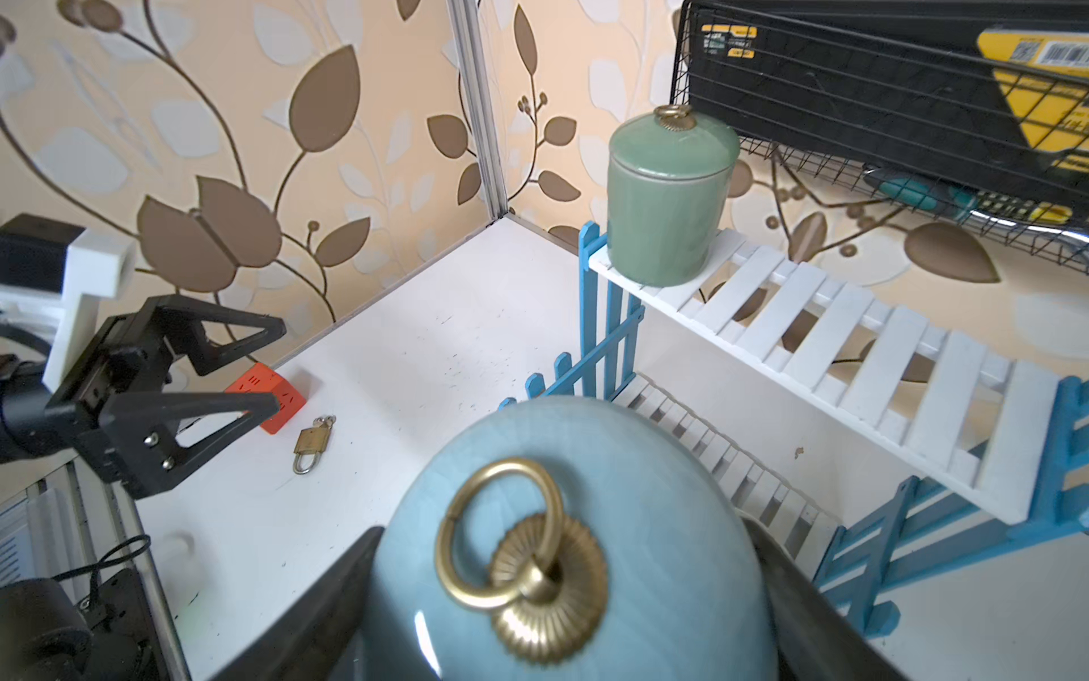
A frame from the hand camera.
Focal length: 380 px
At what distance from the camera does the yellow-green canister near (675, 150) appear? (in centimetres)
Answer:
22.2 cm.
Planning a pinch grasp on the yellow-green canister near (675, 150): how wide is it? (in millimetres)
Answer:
74 mm.
